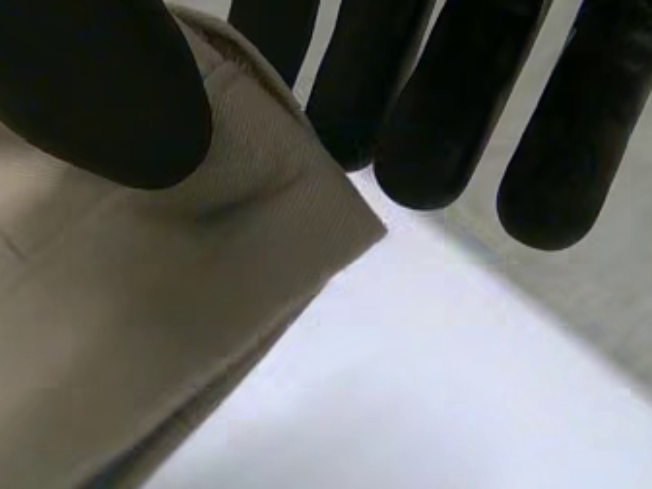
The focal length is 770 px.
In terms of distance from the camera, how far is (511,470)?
431 millimetres

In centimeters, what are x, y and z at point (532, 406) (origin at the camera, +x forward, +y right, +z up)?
(50.2, 13.4, -10.5)

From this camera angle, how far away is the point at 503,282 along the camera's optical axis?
637 millimetres

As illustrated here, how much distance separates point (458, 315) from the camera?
556mm

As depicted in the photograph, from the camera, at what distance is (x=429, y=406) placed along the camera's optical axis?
0.448 meters

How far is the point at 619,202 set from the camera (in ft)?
1.918

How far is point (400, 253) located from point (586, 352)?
0.167 m

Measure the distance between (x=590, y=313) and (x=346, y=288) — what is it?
22.1 cm

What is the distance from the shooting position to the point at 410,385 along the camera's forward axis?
1.496ft

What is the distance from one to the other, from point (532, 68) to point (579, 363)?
231mm

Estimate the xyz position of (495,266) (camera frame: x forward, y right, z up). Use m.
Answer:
(0.647, 0.142, -0.018)

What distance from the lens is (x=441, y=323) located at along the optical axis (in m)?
0.536

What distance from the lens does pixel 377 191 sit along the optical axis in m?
0.658

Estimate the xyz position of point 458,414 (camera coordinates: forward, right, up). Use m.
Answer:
(0.454, 0.078, -0.100)

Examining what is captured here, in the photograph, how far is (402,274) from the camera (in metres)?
0.566
